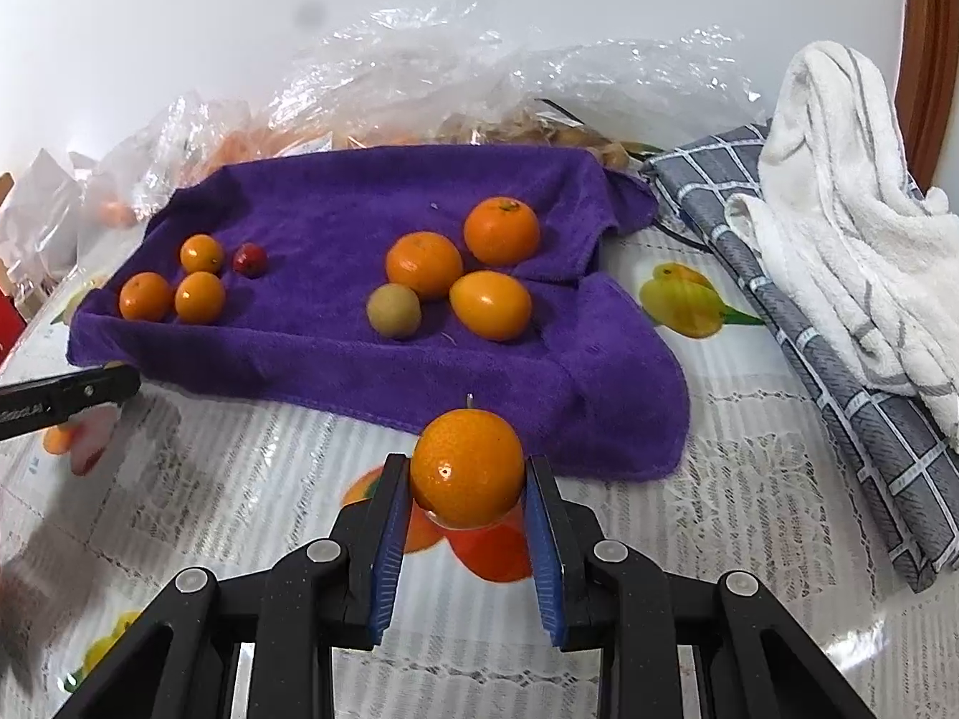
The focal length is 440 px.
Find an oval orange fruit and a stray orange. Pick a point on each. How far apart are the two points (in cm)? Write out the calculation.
Oval orange fruit: at (467, 464), depth ≈ 10.2 cm
Stray orange: at (499, 231), depth ≈ 23.0 cm
Difference across the image ≈ 9.4 cm
Depth difference = 23.0 - 10.2 = 12.8 cm
Total distance = √(difference across the image² + depth difference²) = √(9.4² + 12.8²) = 15.9 cm
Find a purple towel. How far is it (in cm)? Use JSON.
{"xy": [591, 393], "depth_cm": 15.3}
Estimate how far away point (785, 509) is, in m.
0.14
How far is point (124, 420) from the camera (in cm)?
20.4
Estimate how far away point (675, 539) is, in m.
0.14
